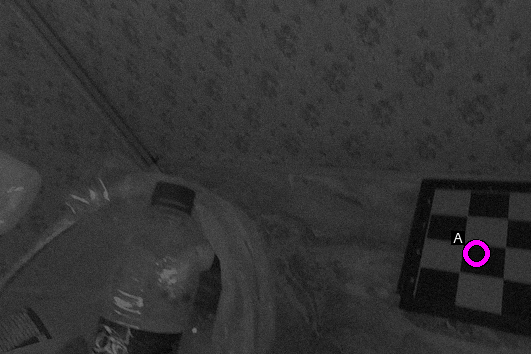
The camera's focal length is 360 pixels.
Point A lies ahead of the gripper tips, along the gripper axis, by 27 cm.
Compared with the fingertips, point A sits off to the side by 27 cm right.
